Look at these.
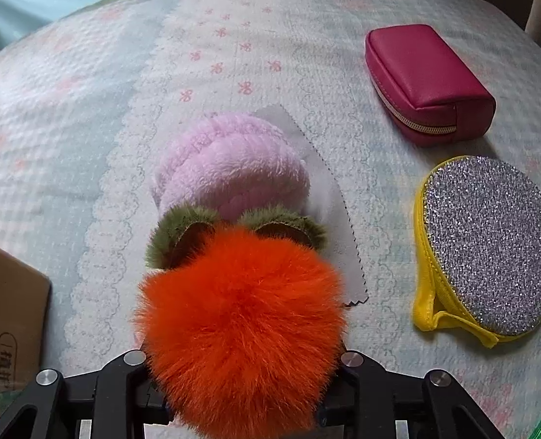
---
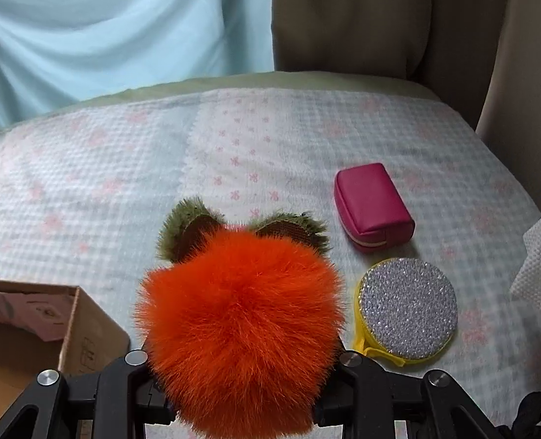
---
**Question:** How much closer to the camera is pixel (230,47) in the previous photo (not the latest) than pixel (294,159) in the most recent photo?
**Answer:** 17.1 cm.

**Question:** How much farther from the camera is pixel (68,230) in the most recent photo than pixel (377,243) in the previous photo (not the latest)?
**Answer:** 19.8 cm.

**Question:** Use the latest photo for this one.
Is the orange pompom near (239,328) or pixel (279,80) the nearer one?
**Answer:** The orange pompom near (239,328).

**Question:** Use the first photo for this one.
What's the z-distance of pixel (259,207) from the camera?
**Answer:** 12.2 cm.

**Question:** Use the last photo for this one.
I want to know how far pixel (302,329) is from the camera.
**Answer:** 6.8 cm.

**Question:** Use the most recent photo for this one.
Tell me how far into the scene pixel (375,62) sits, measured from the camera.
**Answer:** 62.0 cm.

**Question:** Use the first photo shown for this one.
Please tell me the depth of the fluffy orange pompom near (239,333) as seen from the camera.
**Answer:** 6.6 cm.

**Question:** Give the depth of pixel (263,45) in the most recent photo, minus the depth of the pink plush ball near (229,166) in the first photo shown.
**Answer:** 65.7 cm.

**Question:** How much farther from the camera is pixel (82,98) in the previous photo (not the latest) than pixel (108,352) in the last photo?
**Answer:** 3.1 cm.

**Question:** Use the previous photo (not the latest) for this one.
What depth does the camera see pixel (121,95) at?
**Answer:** 22.9 cm.

